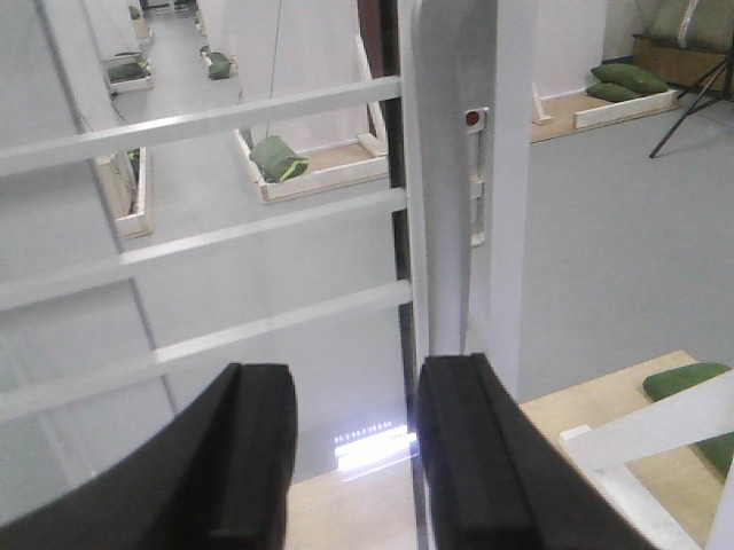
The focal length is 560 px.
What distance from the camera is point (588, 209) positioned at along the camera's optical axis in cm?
212.6

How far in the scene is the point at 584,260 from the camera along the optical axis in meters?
1.826

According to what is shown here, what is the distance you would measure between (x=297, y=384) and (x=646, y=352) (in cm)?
129.4

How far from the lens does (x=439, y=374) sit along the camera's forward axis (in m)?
0.105

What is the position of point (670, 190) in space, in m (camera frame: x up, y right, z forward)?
(0.226, 1.184, 2.157)

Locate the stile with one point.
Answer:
[459,138]

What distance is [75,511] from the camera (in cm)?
7.2

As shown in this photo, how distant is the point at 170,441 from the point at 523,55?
0.990 feet

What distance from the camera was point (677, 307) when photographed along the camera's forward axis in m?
1.549

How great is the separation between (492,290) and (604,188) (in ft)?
6.726

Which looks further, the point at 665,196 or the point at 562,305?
the point at 665,196

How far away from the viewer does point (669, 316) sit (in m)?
1.521

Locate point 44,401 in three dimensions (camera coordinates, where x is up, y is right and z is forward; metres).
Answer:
(-0.089, -0.184, 0.338)

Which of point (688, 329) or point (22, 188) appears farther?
point (688, 329)

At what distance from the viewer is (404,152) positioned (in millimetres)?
336

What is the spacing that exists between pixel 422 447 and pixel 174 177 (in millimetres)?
240

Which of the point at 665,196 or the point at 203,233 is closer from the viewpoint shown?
the point at 203,233

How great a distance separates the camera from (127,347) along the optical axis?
342 mm
